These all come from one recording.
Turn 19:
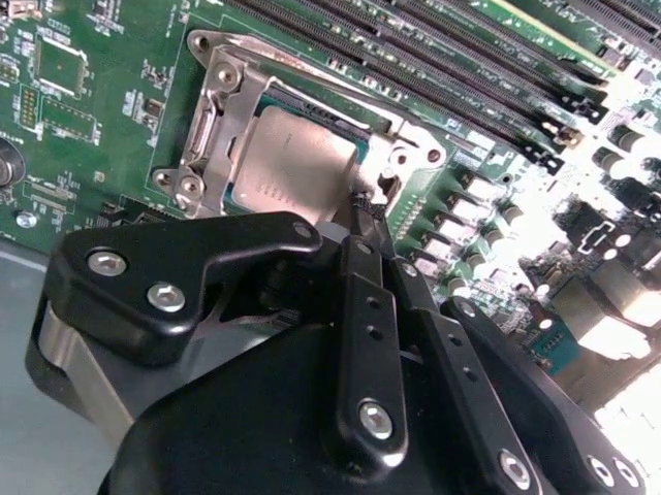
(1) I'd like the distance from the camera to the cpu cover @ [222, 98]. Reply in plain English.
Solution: The camera is 14.7 cm from the cpu cover @ [222, 98].
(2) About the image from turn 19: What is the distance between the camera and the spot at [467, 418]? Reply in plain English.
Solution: About 7.2 cm.
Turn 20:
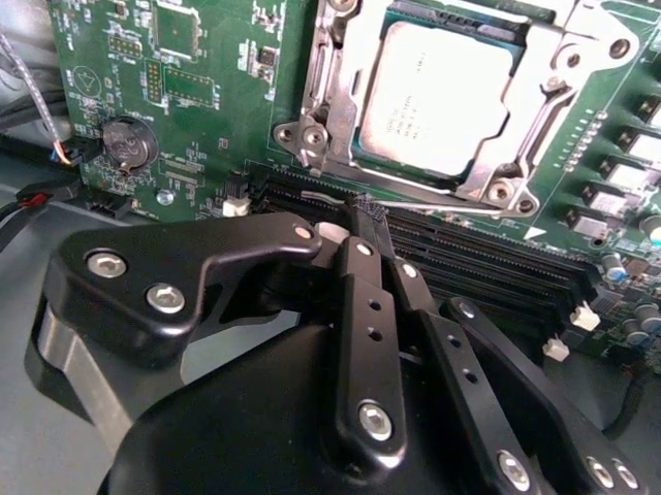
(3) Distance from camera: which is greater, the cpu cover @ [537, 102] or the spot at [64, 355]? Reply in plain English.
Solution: Farther: the cpu cover @ [537, 102]
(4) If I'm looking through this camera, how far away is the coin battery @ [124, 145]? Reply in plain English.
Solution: Somewhere near 17.0 cm.
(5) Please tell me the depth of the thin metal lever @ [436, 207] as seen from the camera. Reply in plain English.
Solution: It's 15.7 cm away.
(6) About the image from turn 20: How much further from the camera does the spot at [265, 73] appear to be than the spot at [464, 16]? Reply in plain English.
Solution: Roughly 2.6 cm farther from the camera.
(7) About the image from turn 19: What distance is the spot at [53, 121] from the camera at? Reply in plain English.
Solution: Looks like 15.7 cm.
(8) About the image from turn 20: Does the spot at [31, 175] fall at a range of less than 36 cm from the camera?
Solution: yes
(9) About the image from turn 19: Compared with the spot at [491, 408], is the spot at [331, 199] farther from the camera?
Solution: yes
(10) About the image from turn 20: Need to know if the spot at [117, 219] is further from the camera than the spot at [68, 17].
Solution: yes
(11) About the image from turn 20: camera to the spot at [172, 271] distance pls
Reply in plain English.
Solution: Its depth is about 7.8 cm.
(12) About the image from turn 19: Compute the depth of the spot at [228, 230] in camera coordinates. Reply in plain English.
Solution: Around 9.8 cm.
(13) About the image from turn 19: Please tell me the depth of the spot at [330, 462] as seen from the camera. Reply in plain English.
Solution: Roughly 6.2 cm from the viewpoint.
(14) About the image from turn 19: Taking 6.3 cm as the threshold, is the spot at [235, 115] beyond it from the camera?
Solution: yes
